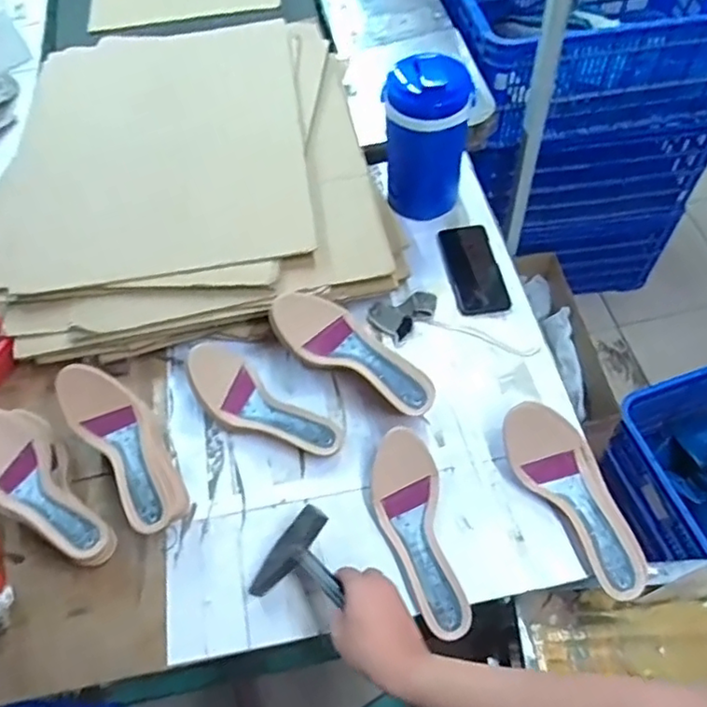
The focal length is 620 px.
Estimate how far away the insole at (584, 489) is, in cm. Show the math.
Edges: (510, 409), (646, 586)
True span parallel to the image plane ≈ 26.7 cm
Span in pixels = √((646 − 510)² + (586 − 409)²) = 223 px
Depth = focal length × true span ÷ span in pixels = 620 × 26.7 ÷ 223 = 74.2 cm
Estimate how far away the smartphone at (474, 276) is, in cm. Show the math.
Edges: (461, 227), (488, 314)
True span parallel to the image plane ≈ 14.2 cm
Span in pixels = √((488 − 461)² + (314 − 227)²) = 91 px
Depth = focal length × true span ÷ span in pixels = 620 × 14.2 ÷ 91 = 96.7 cm
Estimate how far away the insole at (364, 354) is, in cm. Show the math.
Edges: (270, 307), (435, 394)
True span parallel to the image plane ≈ 24.2 cm
Span in pixels = √((435 − 270)² + (394 − 307)²) = 187 px
Depth = focal length × true span ÷ span in pixels = 620 × 24.2 ÷ 187 = 80.2 cm
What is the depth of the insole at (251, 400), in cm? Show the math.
Edges: (187, 353), (330, 455)
True span parallel to the image plane ≈ 23.4 cm
Span in pixels = √((330 − 187)² + (455 − 353)²) = 176 px
Depth = focal length × true span ÷ span in pixels = 620 × 23.4 ÷ 176 = 82.4 cm
